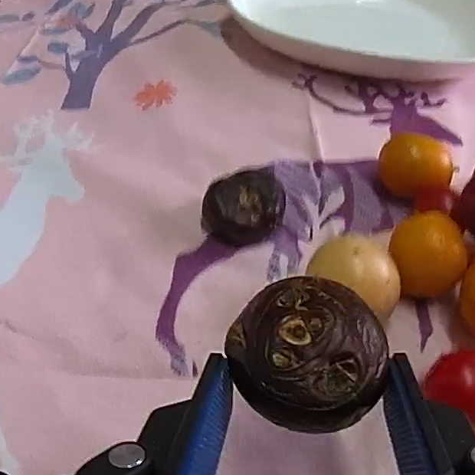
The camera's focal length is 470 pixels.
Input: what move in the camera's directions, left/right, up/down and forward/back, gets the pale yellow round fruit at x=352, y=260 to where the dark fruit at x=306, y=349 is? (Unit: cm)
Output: left 1.8, down 2.0 and back 7.4
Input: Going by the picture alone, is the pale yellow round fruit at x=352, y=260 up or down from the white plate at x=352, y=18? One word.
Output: down
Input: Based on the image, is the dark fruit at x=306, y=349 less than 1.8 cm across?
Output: no
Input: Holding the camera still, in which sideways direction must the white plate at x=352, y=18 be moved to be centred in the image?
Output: left
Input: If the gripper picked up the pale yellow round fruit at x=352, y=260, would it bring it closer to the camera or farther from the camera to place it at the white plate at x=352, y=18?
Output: farther
